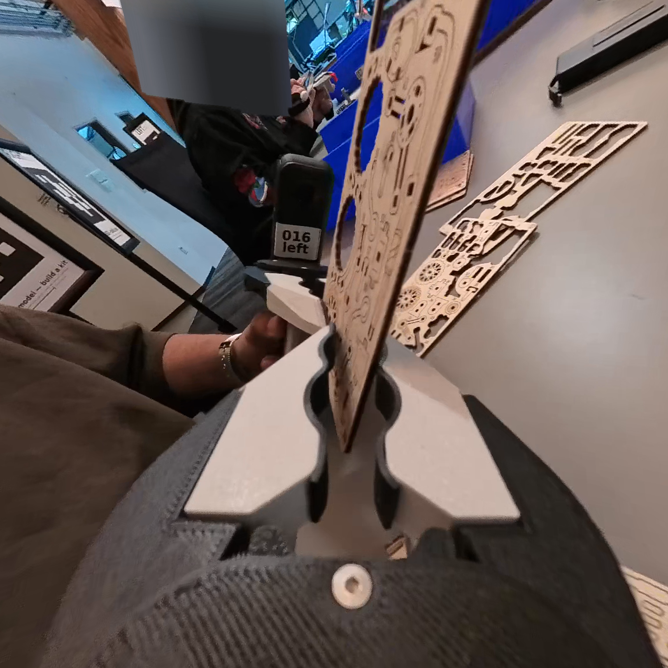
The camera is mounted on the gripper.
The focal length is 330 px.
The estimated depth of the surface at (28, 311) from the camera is 397 mm.
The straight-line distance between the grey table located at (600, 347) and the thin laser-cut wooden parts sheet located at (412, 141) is 182 mm.
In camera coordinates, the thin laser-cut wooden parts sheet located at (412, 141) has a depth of 89 mm.
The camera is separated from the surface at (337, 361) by 143 mm.
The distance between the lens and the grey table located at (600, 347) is 189 mm.
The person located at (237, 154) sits 1046 mm from the camera.
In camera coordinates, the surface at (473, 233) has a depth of 331 mm.
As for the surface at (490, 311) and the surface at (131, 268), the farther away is the surface at (131, 268).
